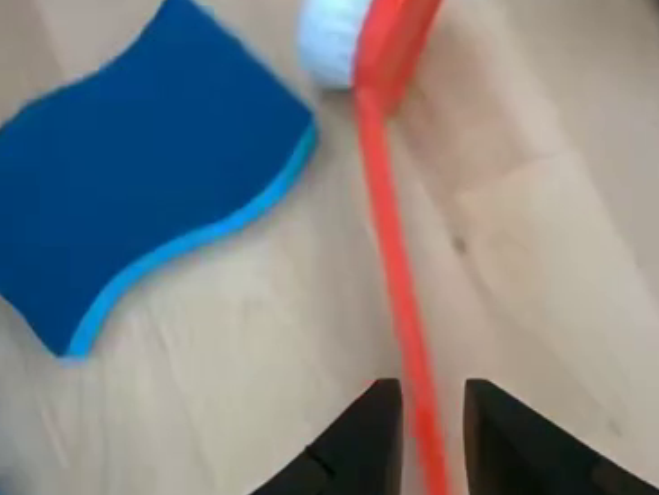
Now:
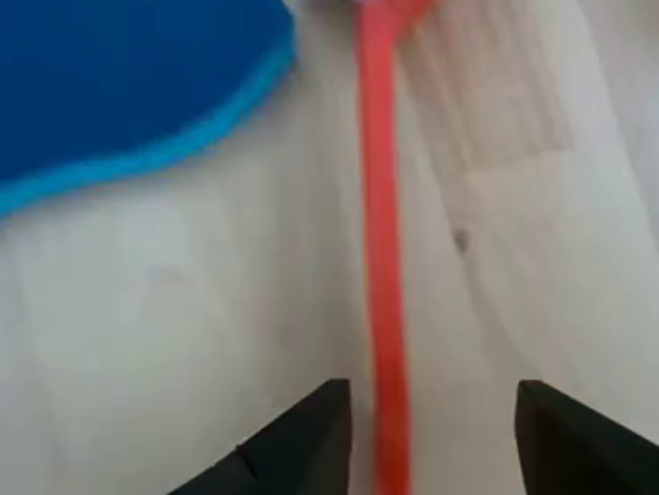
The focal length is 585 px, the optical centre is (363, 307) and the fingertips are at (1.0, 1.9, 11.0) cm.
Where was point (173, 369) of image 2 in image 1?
[267, 375]
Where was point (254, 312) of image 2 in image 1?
[317, 325]
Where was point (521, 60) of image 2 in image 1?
[485, 108]
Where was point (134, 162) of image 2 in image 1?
[222, 230]
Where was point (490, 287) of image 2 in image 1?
[489, 279]
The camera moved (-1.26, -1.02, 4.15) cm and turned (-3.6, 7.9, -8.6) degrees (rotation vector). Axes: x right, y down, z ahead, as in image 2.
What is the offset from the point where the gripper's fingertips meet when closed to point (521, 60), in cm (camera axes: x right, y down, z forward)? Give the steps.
Same point in image 1: (485, 108)
Lens distortion: small
Without the rotation = (485, 108) rotated by (3.6, -7.9, 8.6) degrees = (436, 86)
Shift in x = 436 - 521 = -85 px
Pixels from centre = 436 - 363 = 73 px
Depth = (focal length · move right - pixels from centre · move ahead) / shift = (585 · (-1.26) - 73 · 4.15) / (-85) = (-737.1 - 302.95) / (-85) = -1040.05 / (-85) = 12.2 cm
Right of the camera = (x - centre x) · depth / focal length = (521 - 363) · 12.2 / 585 = 3.3 cm
Down from the camera = (y - centre y) · depth / focal length = (60 - 307) · 12.2 / 585 = -5.2 cm
Offset = (right, down, depth) - fingertips = (3.3, -5.2, 12.2) - (1.0, 1.9, 11.0) = (2.3, -7.1, 1.2) cm
Is that point where the fingertips would close? no
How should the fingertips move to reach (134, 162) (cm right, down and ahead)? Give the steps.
Same point in image 1: (222, 230)
Lens distortion: small
Without the rotation = (222, 230) rotated by (3.6, -7.9, 8.6) degrees = (148, 160)
Shift in x = 148 - 134 = 14 px
Pixels from centre = 148 - 363 = -215 px
Depth = (focal length · move right - pixels from centre · move ahead) / shift = (585 · (-1.26) - (-215) · 4.15) / 14 = (-737.1 - (-892.25)) / 14 = 155.15 / 14 = 11.1 cm
Right of the camera = (x - centre x) · depth / focal length = (134 - 363) · 11.1 / 585 = -4.3 cm
Down from the camera = (y - centre y) · depth / focal length = (162 - 307) · 11.1 / 585 = -2.8 cm
Offset = (right, down, depth) - fingertips = (-4.3, -2.8, 11.1) - (1.0, 1.9, 11.0) = (-5.3, -4.7, 0.1) cm
Is that point where the fingertips would close? no
